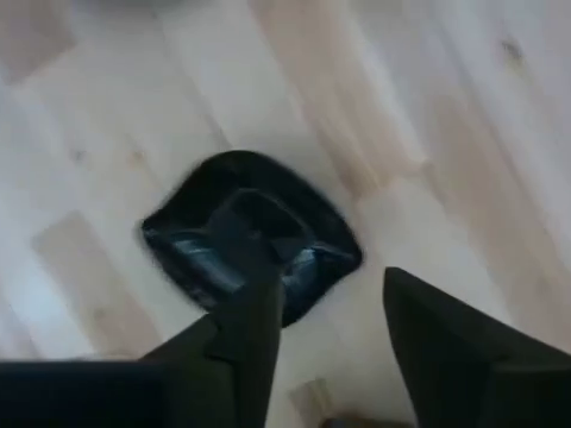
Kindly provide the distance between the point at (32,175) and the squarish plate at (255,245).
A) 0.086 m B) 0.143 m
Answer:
B) 0.143 m
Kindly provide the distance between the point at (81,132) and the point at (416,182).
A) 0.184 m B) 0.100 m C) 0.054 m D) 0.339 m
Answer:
A) 0.184 m
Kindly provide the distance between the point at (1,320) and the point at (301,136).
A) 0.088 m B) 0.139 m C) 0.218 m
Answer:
C) 0.218 m
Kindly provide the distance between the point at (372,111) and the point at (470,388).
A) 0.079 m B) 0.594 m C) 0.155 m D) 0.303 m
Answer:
C) 0.155 m
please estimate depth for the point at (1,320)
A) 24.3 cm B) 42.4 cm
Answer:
A) 24.3 cm
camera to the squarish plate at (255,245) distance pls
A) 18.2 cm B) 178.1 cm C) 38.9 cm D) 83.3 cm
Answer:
A) 18.2 cm
